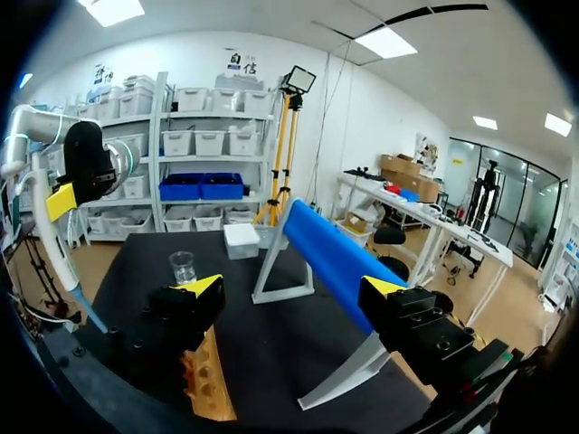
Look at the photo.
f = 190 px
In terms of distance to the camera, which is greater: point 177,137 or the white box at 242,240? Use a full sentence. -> Depth comparison of point 177,137 and the white box at 242,240: the farther is point 177,137.
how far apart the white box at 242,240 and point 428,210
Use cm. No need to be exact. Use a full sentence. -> The straight-line distance between the white box at 242,240 and point 428,210 is 160 cm.
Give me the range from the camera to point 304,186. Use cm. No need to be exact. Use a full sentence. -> In this image, the depth of point 304,186 is roughly 270 cm.
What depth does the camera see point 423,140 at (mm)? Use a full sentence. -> The distance between the lens and point 423,140 is 3354 mm.
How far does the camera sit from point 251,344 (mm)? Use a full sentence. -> Point 251,344 appears at a camera distance of 317 mm.
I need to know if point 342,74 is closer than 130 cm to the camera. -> no
